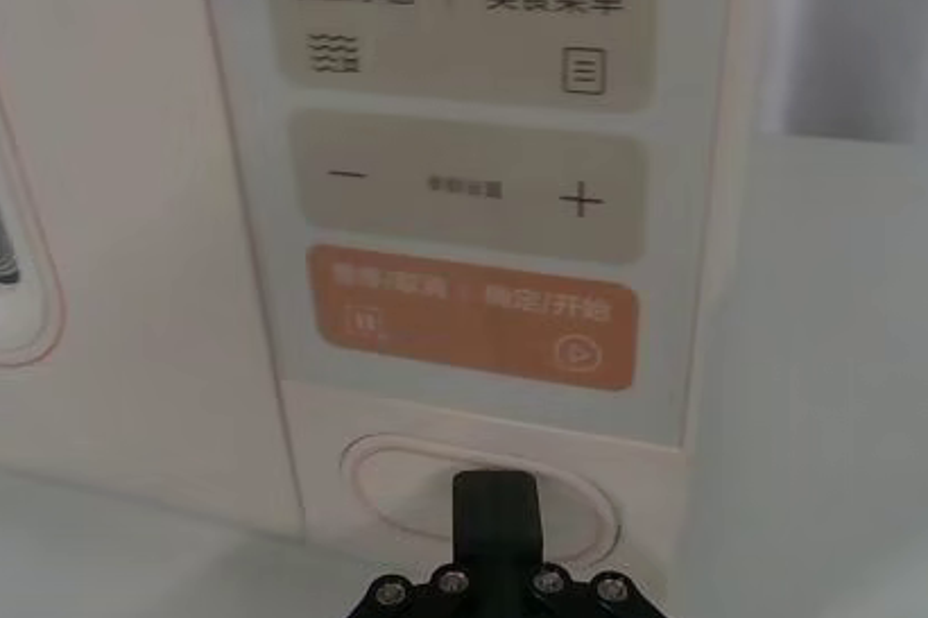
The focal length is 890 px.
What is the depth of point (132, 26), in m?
0.147
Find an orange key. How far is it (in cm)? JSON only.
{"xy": [471, 315], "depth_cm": 15.5}
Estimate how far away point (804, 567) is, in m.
0.210
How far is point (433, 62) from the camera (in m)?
0.133
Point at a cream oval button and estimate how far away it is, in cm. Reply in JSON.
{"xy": [394, 481], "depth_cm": 18.2}
